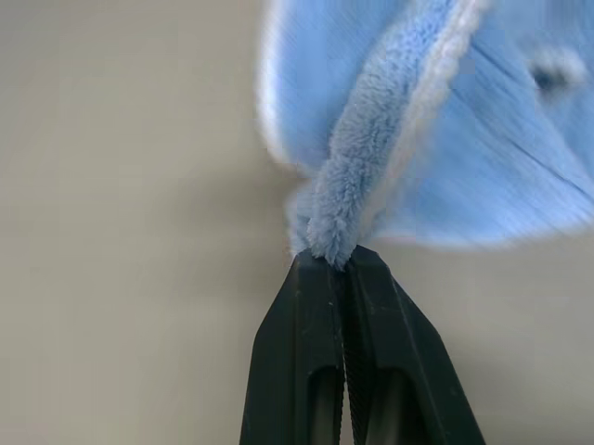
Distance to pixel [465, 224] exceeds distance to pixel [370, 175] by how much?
0.029 meters
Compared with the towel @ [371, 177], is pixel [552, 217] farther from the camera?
yes
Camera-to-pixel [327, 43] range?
0.111 meters
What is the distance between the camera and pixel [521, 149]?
0.109 meters
